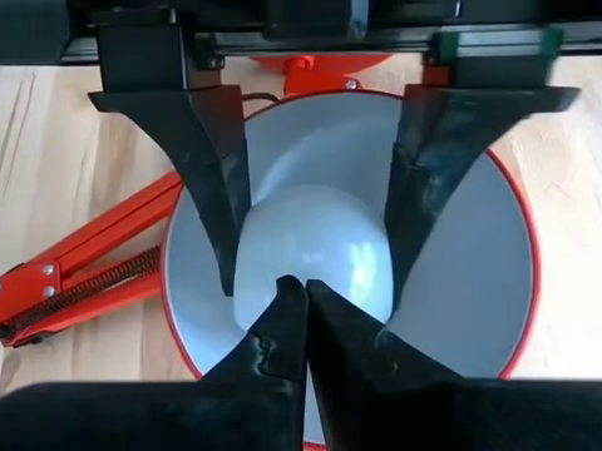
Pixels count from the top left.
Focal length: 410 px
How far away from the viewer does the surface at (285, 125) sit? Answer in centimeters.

15

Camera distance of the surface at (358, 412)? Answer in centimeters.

6

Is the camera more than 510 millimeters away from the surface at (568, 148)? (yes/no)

no

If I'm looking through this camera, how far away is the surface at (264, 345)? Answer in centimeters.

7

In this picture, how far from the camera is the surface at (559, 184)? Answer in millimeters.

294

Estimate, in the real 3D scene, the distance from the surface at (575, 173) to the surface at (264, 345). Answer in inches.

12

